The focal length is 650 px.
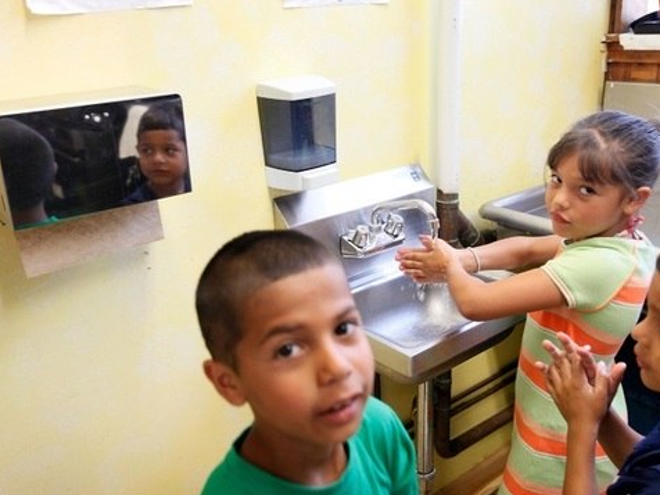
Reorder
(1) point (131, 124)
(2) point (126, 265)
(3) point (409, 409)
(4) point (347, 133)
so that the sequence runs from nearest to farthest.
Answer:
(1) point (131, 124)
(2) point (126, 265)
(4) point (347, 133)
(3) point (409, 409)

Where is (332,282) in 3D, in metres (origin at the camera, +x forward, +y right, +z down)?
(0.73, 0.00, 0.04)

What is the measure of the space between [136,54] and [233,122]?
0.22m

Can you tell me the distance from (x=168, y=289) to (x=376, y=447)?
549 mm

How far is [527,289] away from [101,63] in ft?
2.67

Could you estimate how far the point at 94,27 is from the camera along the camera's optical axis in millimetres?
1048

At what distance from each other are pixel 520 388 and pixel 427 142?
639 millimetres

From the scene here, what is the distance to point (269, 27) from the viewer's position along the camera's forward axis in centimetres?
125

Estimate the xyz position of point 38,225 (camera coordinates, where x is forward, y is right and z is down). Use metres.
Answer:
(0.94, -0.42, -0.03)

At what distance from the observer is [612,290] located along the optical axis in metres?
1.12

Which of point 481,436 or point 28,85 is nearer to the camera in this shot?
point 28,85

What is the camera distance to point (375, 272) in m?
1.55

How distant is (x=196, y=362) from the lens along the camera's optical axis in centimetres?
131

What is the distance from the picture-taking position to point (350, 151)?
1.46 meters

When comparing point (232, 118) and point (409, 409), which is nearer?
point (232, 118)

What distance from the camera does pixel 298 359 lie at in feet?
2.29

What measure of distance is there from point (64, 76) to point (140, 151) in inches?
7.1

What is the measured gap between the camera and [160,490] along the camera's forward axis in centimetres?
132

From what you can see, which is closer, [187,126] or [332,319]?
[332,319]

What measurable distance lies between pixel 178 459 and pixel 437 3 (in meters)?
1.15

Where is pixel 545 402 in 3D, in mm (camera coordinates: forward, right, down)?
(1229, 411, 296)

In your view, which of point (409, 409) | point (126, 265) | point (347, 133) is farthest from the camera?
point (409, 409)

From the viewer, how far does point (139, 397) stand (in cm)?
125
